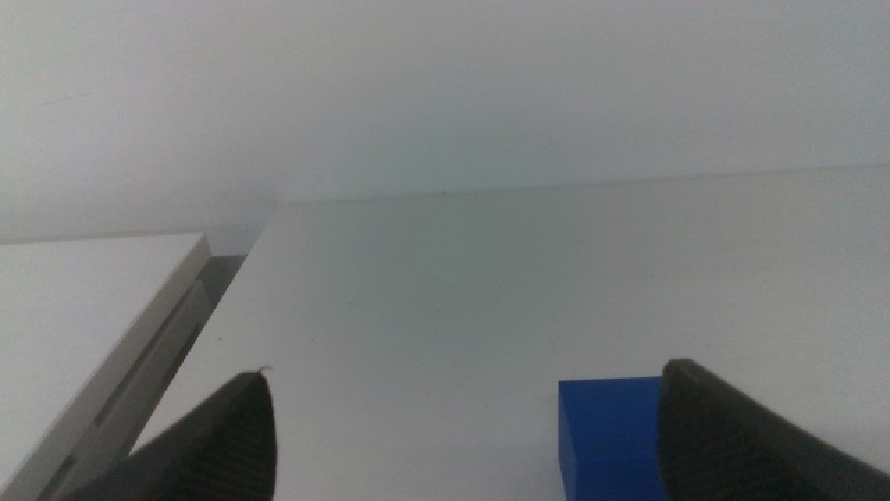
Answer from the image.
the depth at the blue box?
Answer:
~0.28 m
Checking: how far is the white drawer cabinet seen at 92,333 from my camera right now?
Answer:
~0.47 m
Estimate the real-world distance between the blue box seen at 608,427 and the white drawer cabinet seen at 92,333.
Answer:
~0.38 m
